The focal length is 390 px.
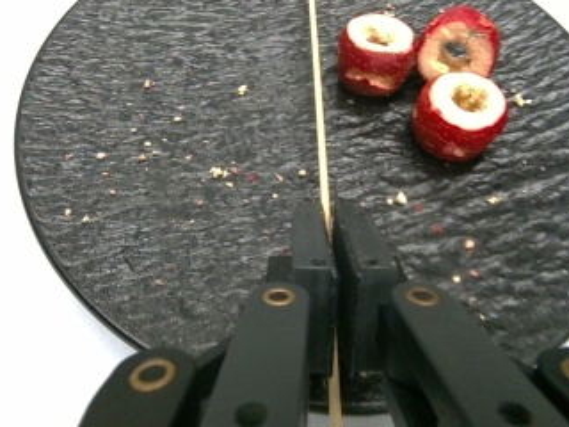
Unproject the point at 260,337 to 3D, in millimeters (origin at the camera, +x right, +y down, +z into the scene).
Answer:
(-4, 19, 60)

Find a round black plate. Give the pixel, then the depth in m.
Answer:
(159, 134), 0.133 m

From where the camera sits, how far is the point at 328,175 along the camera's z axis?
0.440ft

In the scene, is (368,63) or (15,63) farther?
(15,63)

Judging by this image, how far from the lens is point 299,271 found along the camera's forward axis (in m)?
0.077

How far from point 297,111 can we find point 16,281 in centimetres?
11.1

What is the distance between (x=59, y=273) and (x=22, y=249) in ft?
0.125

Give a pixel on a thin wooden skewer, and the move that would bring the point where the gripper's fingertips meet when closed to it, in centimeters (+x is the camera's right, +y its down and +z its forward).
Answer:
(317,107), offset (0.1, -4.7, 2.9)

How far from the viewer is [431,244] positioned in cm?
12.2

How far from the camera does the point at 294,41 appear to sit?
0.163m

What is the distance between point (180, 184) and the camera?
0.126 metres

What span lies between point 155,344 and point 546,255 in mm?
115

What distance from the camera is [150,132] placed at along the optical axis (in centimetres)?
13.3

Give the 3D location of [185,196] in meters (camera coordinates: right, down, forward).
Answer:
(-0.031, -0.005, 0.124)

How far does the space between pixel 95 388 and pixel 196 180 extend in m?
0.068

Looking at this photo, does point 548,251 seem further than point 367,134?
No

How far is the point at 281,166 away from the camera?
134mm

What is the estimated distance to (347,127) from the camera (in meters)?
0.145
